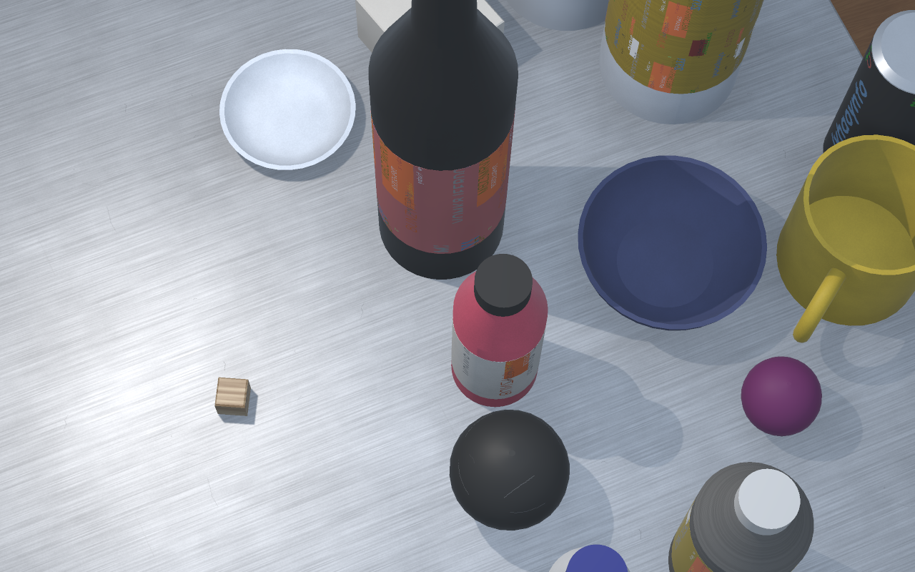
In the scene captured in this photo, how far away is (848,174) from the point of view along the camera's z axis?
1.005 meters

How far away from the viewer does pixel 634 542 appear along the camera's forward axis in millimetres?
956

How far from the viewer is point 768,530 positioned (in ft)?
2.682

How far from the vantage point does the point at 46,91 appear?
1.057m

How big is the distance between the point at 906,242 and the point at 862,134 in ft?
0.276

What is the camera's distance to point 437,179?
884 mm

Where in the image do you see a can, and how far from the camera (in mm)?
(881, 86), 930 mm

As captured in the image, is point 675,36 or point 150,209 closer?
point 675,36

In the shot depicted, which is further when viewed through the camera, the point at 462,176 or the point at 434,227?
the point at 434,227

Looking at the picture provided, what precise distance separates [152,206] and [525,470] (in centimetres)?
29.4

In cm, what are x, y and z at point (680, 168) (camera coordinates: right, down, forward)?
(13.3, -7.0, 100.9)

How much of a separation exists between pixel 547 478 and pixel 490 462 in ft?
0.106

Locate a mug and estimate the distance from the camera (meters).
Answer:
(858, 229), 1.025 meters

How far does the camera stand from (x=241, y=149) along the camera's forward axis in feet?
3.367

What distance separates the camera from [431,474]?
3.178ft

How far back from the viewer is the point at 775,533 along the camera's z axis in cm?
82.5

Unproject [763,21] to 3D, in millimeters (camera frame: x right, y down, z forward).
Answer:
(196, -169, 1083)

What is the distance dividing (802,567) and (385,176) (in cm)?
32.1
